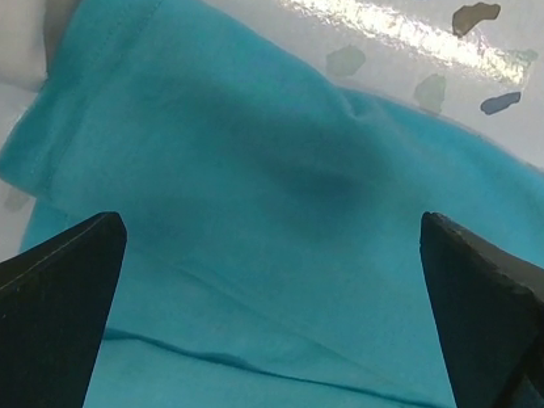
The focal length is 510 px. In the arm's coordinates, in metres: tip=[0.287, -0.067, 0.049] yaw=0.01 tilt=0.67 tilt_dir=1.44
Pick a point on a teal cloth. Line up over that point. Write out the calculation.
Teal cloth: at (270, 188)
Spot straight below the gripper: (262, 189)
Offset right in the image ≈ 0.003 m
Offset up in the image ≈ 0.000 m
Image right, in the arm's axes = (cos(yaw), sin(yaw)) = (cos(0.01), sin(0.01)) = (1.000, 0.010)
Image up, in the arm's axes = (-sin(yaw), cos(yaw)) = (-0.010, 1.000)
Move = offset right × image right + offset up × image up = 0.003 × (1.000, 0.010) + 0.000 × (-0.010, 1.000) = (0.003, 0.000) m
Target = tip + move = (0.287, -0.067) + (0.003, 0.000) = (0.290, -0.067) m
Distance to move = √(0.003² + 0.000²) = 0.003 m
Lined up before the move (within 0.02 m)? 0.003 < 0.02, so yes
